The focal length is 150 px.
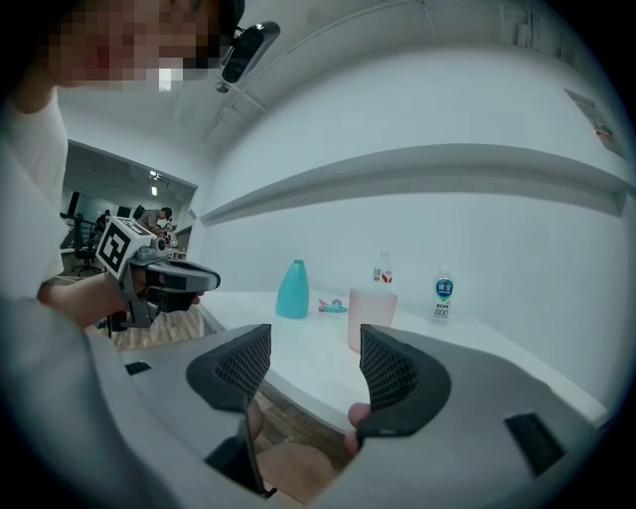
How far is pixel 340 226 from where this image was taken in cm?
88.8

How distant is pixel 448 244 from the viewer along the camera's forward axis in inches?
21.50

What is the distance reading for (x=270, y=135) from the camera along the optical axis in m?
1.36

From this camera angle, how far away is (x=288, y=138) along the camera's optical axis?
3.722 ft

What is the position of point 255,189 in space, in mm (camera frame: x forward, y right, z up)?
(1252, -555, 575)

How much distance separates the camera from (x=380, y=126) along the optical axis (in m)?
0.66

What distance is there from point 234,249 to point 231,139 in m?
2.52

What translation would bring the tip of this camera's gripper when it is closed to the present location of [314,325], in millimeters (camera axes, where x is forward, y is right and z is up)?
(210, 2, -112)

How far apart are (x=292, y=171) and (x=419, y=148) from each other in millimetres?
807

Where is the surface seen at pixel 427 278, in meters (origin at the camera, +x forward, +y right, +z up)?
(0.579, 0.499, -0.119)

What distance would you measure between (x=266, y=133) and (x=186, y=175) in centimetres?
213.0

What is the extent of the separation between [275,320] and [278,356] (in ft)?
0.44

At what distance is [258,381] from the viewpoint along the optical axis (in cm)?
6.8

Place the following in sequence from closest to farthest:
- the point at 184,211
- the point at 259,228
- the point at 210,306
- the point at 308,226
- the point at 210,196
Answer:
the point at 210,306 < the point at 308,226 < the point at 259,228 < the point at 210,196 < the point at 184,211

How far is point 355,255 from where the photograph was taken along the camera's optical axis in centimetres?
80.3

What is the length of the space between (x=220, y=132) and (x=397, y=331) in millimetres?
3761

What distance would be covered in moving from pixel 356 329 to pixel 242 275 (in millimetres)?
1434

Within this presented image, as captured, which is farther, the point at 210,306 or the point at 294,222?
the point at 294,222

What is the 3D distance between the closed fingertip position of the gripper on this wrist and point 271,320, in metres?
0.24

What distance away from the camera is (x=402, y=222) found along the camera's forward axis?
2.246 ft

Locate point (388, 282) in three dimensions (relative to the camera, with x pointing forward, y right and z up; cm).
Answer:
(48.1, 24.5, -10.5)

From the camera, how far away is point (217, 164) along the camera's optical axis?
2508mm

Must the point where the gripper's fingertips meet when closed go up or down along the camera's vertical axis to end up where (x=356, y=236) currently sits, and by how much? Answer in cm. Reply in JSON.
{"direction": "up", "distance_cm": 14.4}

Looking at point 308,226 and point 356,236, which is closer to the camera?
point 356,236

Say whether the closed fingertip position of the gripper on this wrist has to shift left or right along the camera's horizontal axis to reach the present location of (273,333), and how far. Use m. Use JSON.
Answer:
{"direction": "left", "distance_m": 0.072}

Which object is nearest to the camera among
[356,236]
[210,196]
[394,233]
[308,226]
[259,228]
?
[394,233]
